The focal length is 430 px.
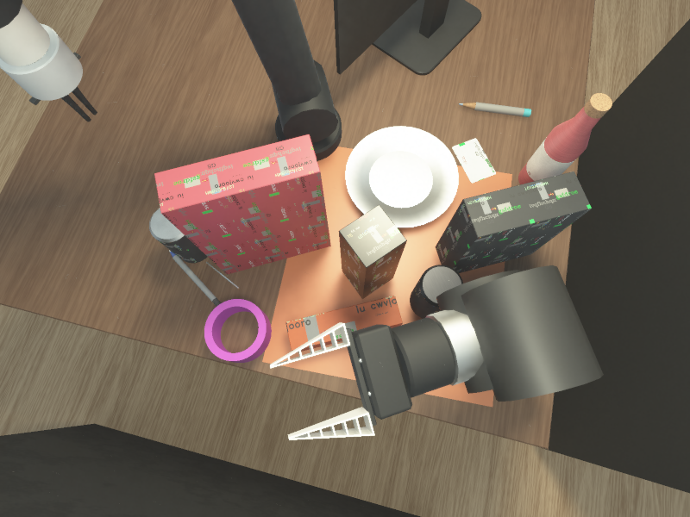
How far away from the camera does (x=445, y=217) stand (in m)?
0.799

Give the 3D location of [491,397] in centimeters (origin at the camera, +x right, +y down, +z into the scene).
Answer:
(24.1, 22.9, 70.4)

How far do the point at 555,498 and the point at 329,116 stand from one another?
1.272 metres

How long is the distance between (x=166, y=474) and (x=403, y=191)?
86.5 centimetres

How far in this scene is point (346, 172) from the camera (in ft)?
2.650

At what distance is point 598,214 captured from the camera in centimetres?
123.2

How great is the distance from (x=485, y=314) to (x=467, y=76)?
25.81 inches

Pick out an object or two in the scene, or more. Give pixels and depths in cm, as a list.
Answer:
- box (511, 222): 57.4 cm
- can (432, 289): 63.4 cm

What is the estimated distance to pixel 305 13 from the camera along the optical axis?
0.949 m

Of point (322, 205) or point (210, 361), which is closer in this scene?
point (322, 205)

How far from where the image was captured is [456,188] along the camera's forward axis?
0.795 m

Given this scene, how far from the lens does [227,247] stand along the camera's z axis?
2.152 feet

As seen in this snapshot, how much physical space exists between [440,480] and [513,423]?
71.3 cm

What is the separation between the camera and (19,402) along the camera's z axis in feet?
4.486

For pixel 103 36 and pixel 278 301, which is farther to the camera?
pixel 103 36

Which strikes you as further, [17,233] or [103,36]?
[103,36]

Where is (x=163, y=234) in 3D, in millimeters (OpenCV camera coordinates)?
(-284, -37, 668)

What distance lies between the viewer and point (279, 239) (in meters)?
0.686
